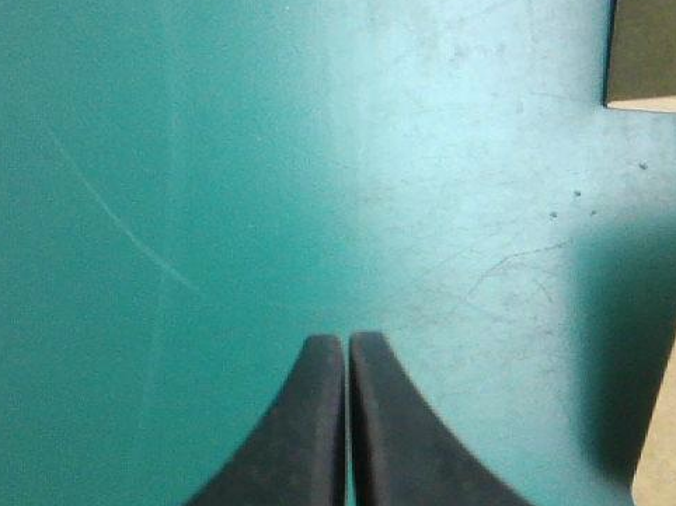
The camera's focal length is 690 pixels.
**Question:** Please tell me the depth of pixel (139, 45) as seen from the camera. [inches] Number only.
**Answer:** 11.5

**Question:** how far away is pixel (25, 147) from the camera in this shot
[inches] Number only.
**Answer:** 11.6

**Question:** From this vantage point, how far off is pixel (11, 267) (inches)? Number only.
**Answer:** 11.8

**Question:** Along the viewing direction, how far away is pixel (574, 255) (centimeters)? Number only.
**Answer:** 30.0

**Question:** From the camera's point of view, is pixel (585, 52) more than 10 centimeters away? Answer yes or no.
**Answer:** Yes.

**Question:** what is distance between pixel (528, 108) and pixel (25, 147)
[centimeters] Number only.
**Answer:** 21.4

